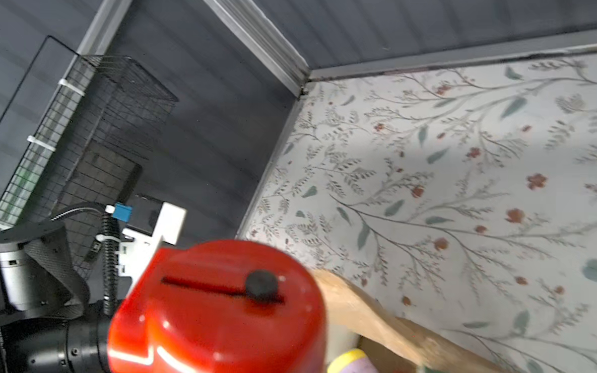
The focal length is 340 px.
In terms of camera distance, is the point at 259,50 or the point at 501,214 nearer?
the point at 501,214

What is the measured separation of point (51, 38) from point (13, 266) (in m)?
0.37

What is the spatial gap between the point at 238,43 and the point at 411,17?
1.020 feet

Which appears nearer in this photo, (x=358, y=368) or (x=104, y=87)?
(x=358, y=368)

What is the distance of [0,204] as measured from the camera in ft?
1.33

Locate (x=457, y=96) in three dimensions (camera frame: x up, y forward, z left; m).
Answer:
(0.110, 0.504, -0.204)

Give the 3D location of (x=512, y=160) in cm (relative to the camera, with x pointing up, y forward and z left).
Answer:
(2.5, 42.9, -23.0)

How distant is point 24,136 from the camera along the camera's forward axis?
0.42 meters

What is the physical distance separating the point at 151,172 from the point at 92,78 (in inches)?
6.72

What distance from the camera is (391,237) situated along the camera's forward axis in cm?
47.2

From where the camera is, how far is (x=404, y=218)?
1.552 ft

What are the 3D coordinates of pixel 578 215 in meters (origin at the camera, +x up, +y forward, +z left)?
(-0.027, 0.373, -0.256)

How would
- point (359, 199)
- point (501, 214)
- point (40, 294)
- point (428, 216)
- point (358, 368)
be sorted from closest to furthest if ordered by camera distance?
point (40, 294)
point (358, 368)
point (501, 214)
point (428, 216)
point (359, 199)

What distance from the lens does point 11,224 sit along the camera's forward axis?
1.368ft

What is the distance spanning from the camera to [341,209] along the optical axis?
540 millimetres

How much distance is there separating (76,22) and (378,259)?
53.3 cm

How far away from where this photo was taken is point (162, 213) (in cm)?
26.6

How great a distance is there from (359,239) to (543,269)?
0.20 meters

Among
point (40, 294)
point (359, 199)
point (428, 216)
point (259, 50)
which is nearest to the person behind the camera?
point (40, 294)

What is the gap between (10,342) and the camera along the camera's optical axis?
228 mm

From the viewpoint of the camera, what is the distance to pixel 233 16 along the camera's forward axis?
24.88 inches

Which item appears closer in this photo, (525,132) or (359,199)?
(525,132)

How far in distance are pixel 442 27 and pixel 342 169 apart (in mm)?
226
